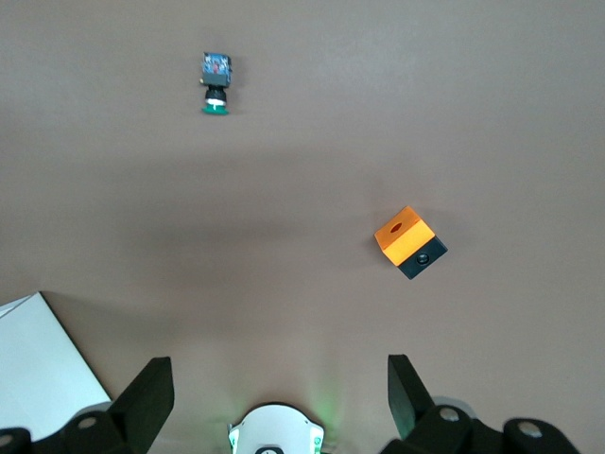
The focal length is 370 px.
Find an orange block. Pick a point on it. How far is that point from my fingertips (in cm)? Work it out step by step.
Where the fingertips would meet: pixel (280, 361), depth ≈ 16.4 cm
Orange block: pixel (406, 232), depth ≈ 52.2 cm
Forward = object depth − fingertip depth = 52.2 − 16.4 = 35.8 cm
Right of the fingertips ≈ 15.7 cm
Down from the fingertips ≈ -5.4 cm
Distance = √(forward² + right² + down²) = √(35.8² + 15.7² + (-5.4)²) = 39.5 cm
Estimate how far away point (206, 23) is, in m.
0.500
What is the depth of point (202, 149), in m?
0.557
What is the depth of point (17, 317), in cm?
57.7
